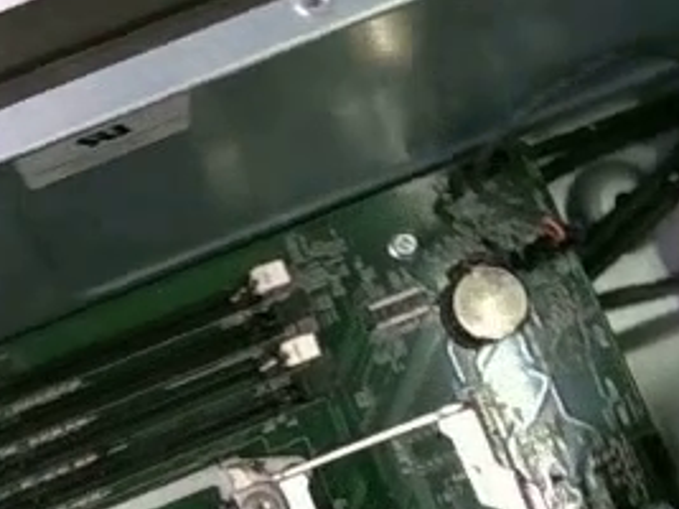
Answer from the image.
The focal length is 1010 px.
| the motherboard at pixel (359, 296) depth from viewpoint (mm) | 285 |
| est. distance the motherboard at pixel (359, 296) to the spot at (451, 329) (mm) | 26 |
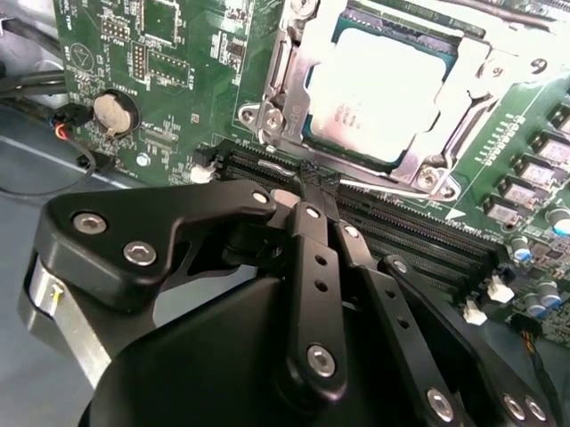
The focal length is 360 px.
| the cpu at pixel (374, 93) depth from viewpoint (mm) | 130 |
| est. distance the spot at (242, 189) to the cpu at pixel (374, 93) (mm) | 62 |
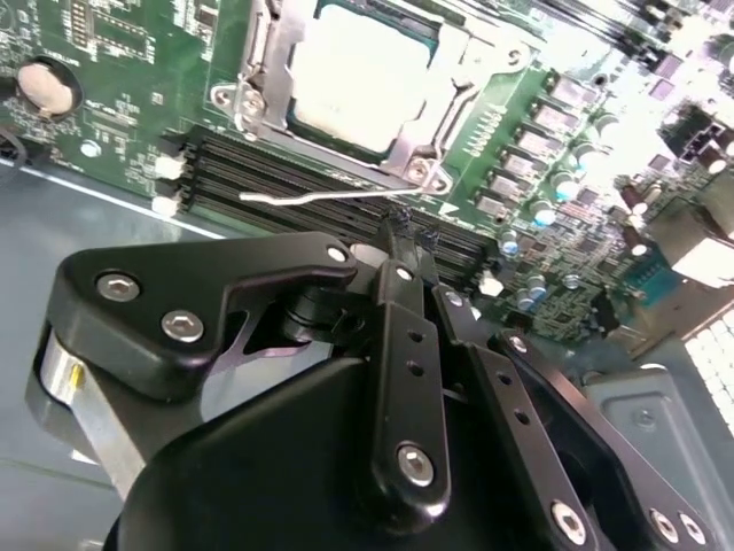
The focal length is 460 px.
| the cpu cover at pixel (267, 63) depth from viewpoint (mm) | 161 |
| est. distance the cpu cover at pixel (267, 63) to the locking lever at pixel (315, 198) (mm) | 59 |
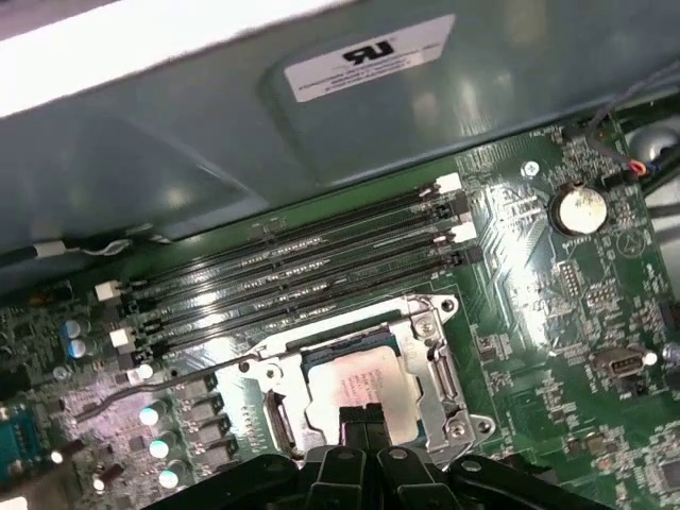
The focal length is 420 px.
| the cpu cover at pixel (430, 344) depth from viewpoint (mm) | 181 |
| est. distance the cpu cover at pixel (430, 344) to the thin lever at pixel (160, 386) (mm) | 122 |
